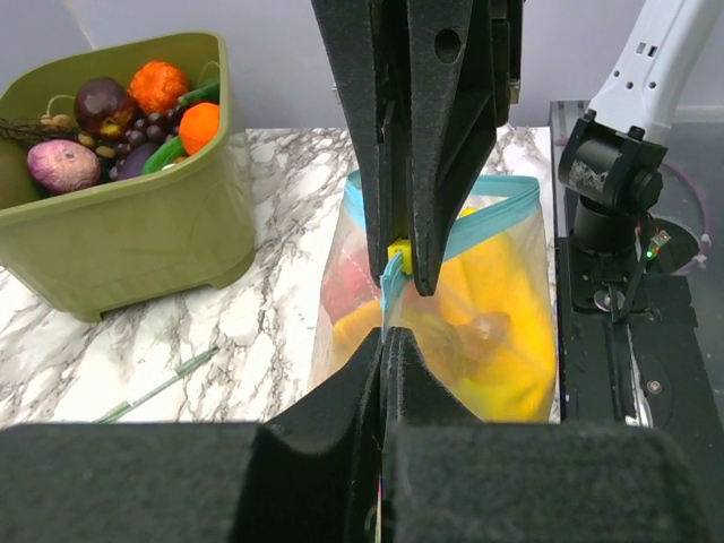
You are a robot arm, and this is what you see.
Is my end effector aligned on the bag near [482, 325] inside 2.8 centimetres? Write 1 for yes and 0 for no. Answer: 0
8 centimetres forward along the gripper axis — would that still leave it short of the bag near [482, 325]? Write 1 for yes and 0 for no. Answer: 0
